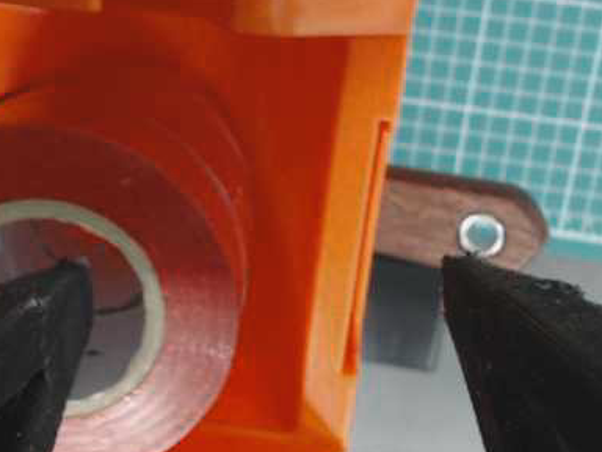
depth to the vinyl tape located at [188, 314]:
0.154 meters
depth to pixel [19, 347]:
0.127 meters
depth to the container rack located at [322, 72]:
0.190 meters
depth to pixel [314, 361]:
0.200 meters
depth to pixel [350, 231]:
0.193 meters
depth to pixel [436, 212]:
0.267 meters
